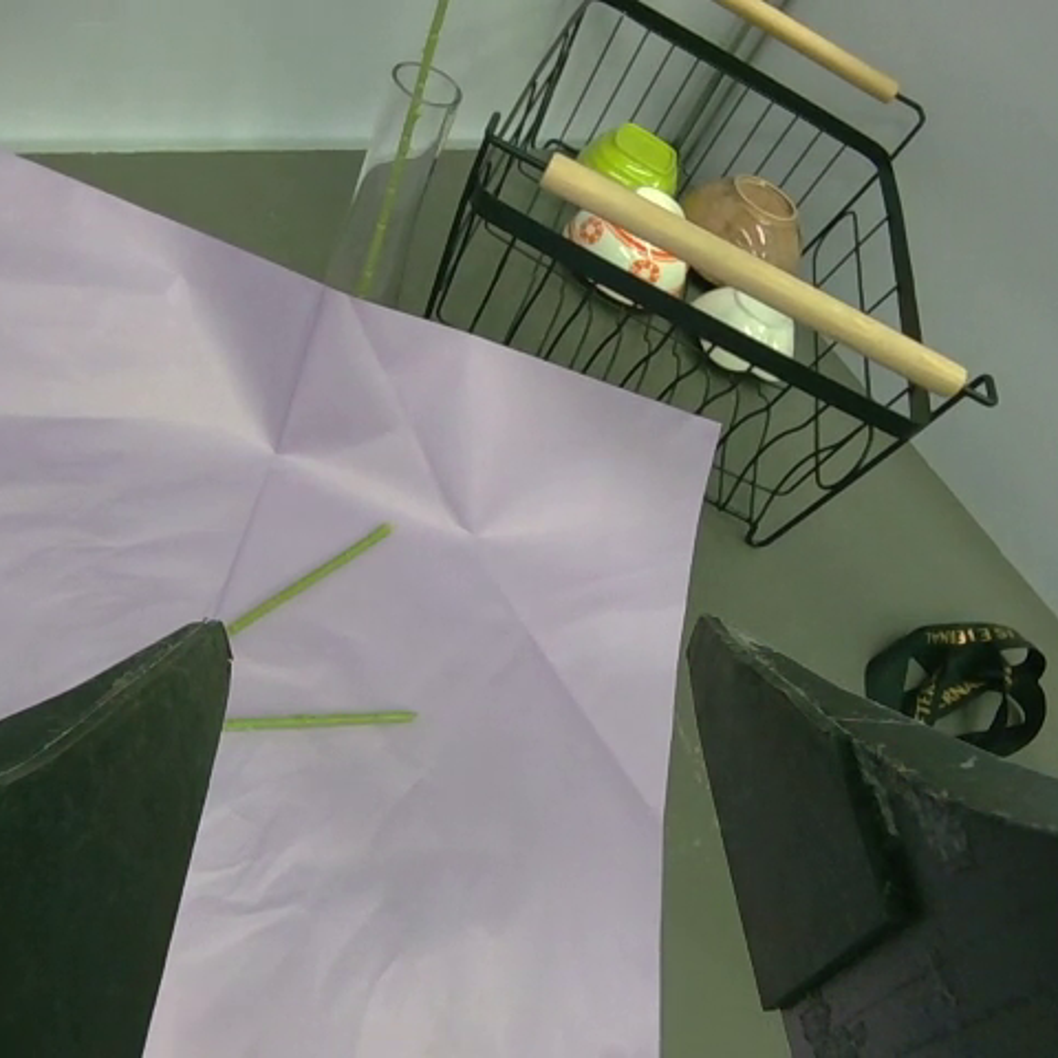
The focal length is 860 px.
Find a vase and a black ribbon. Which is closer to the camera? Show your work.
Vase: pixel (366, 258), depth ≈ 47.6 cm
Black ribbon: pixel (964, 662), depth ≈ 61.3 cm
Comparison: 47.6 < 61.3
Closer to the camera: vase
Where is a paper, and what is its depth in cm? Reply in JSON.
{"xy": [49, 428], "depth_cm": 47.5}
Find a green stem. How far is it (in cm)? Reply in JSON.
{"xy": [378, 534], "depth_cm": 51.5}
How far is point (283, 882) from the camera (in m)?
0.391
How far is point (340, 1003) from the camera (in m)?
0.372
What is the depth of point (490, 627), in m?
0.507
